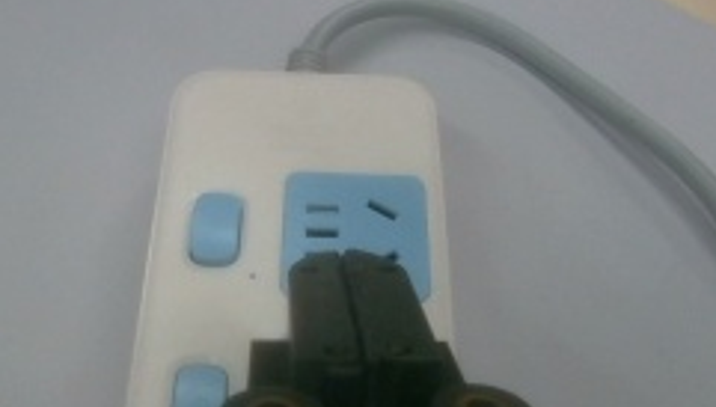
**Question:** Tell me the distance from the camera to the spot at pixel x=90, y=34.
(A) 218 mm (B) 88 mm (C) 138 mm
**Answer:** (A)

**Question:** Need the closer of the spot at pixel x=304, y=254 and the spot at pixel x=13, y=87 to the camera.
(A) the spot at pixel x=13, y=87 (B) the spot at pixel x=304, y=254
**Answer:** (B)

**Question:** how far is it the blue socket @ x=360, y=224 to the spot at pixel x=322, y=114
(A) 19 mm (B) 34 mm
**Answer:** (B)

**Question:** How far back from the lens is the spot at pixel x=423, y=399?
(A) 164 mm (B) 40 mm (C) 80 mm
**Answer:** (C)

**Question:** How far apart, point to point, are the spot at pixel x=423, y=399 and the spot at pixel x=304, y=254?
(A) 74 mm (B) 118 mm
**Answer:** (A)

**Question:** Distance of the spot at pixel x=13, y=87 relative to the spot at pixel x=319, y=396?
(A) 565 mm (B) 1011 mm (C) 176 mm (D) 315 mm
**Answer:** (C)

